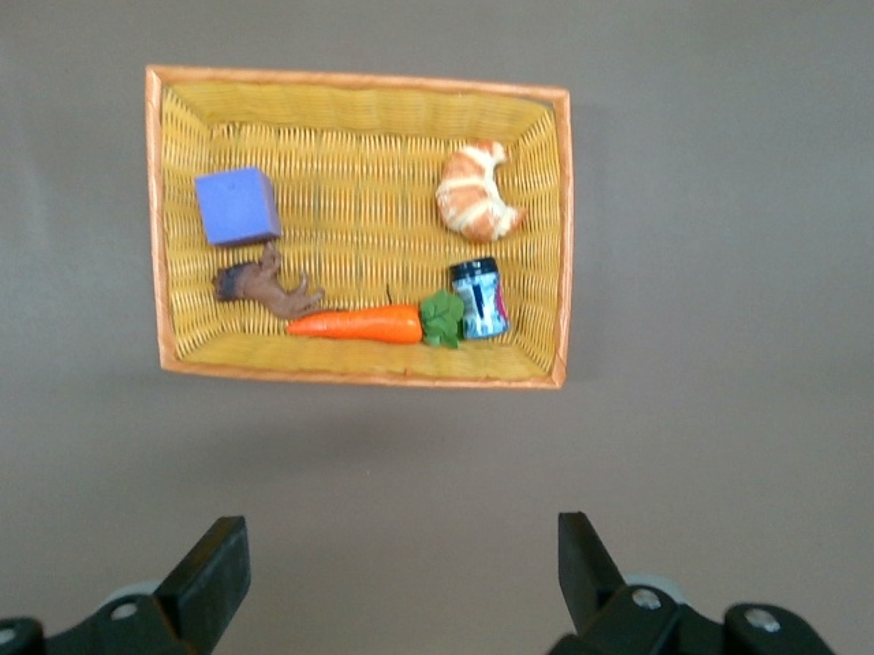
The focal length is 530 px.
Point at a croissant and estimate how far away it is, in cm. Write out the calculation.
Position in the image: (471, 205)
Opposite edges: (461, 149), (493, 239)
Apparent span = √((493 − 461)² + (239 − 149)²) = 96 px
True span ≈ 9.4 cm
Distance from the camera = focal length × true span ÷ apparent span = 530 × 9.4 ÷ 96 = 51.9 cm
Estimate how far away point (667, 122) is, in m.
0.565
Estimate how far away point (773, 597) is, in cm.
60.8
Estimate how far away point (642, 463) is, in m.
0.593
